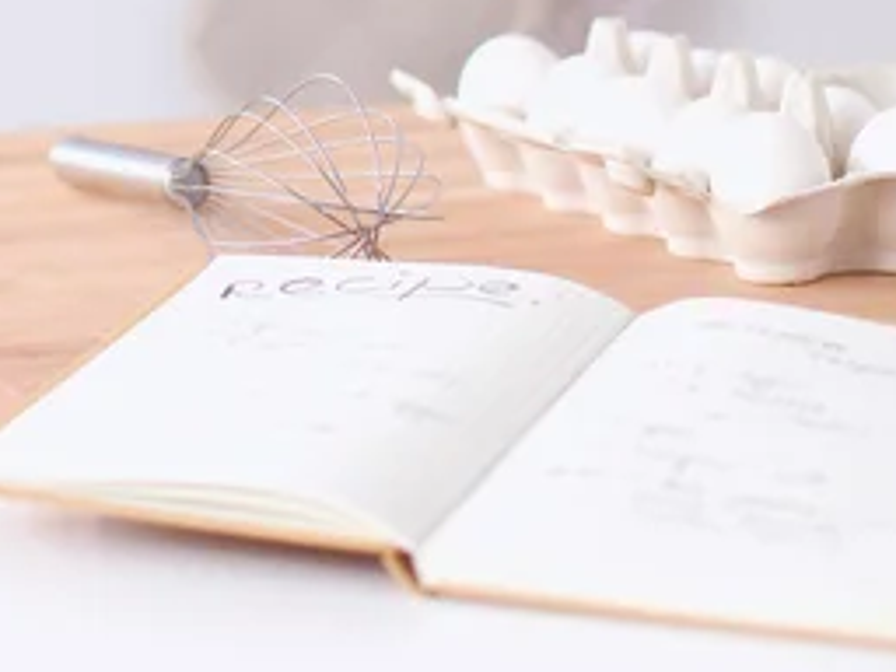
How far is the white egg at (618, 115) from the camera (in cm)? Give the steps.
Endpoints: (574, 144), (675, 109)
Real size ≈ 4.5 cm
Apparent size = sqrt((675 - 574)^2 + (144 - 109)^2) = 107 px
Focal length ≈ 4790 px
Depth = focal length * real size / apparent size = 4790 * 4.5 / 107 = 201.4 cm
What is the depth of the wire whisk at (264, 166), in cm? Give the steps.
Endpoints: (49, 159), (429, 178)
Real size ≈ 16.6 cm
Apparent size = sqrt((429 - 49)^2 + (178 - 159)^2) = 380 px
Depth = focal length * real size / apparent size = 4790 * 16.6 / 380 = 209.2 cm
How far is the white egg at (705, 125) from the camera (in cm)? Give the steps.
Endpoints: (751, 56), (660, 176)
Real size ≈ 6.2 cm
Apparent size = sqrt((751 - 660)^2 + (176 - 56)^2) = 151 px
Depth = focal length * real size / apparent size = 4790 * 6.2 / 151 = 196.7 cm
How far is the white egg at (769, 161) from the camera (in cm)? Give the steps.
Endpoints: (707, 165), (830, 166)
Real size ≈ 4.9 cm
Apparent size = sqrt((830 - 707)^2 + (166 - 165)^2) = 123 px
Depth = focal length * real size / apparent size = 4790 * 4.9 / 123 = 190.8 cm
